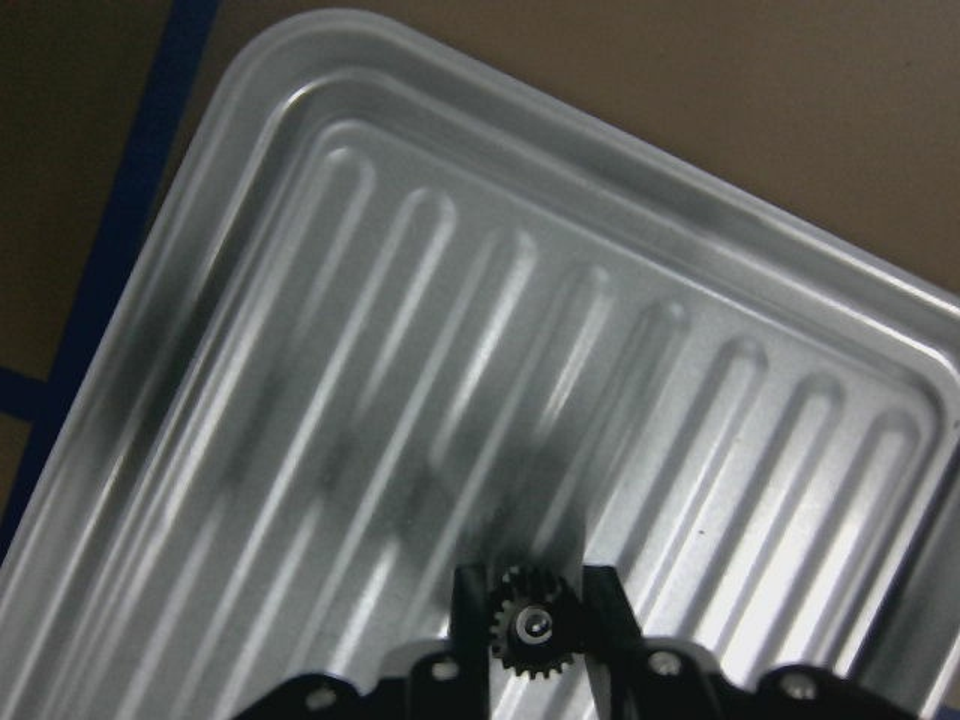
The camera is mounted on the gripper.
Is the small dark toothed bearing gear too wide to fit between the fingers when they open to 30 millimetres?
Nope.

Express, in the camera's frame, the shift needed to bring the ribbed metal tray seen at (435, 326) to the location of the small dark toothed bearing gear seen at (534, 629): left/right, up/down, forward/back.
Right 21 millimetres, then down 63 millimetres, then back 17 millimetres.

